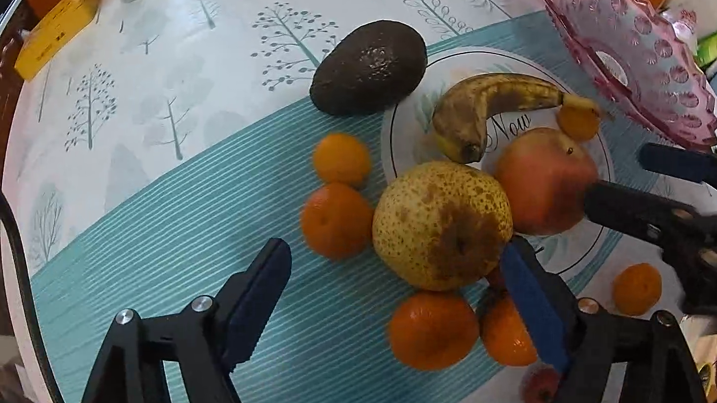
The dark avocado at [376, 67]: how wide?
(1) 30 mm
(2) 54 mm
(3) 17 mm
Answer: 2
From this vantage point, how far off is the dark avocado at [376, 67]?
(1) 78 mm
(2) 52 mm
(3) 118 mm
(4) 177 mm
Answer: 4
